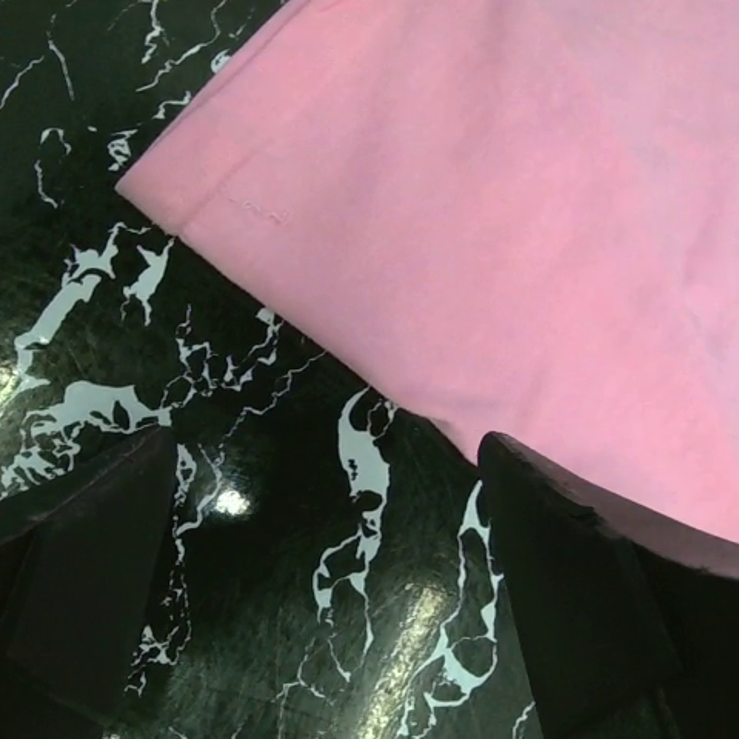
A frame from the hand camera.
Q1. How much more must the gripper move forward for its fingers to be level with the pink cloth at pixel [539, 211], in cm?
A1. 10.7cm

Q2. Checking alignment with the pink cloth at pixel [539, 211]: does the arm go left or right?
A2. right

